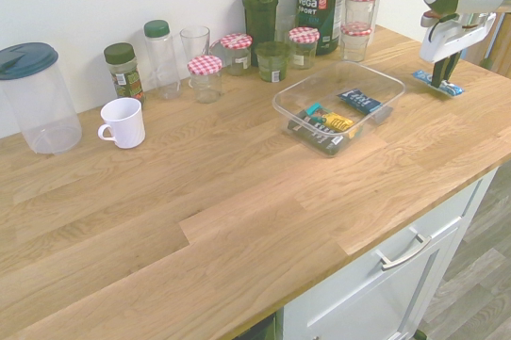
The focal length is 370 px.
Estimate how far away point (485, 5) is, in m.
0.630
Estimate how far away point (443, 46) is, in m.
0.764
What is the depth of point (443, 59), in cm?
82.2
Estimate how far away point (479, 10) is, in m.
0.645
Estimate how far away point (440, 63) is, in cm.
83.4
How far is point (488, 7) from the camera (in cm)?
63.3
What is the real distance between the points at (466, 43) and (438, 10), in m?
0.213
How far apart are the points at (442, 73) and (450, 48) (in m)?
0.080
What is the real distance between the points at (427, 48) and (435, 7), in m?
0.132
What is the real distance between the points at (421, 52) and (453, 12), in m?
0.135
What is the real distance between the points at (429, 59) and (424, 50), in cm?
2.2
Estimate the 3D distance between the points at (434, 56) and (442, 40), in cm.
3.3
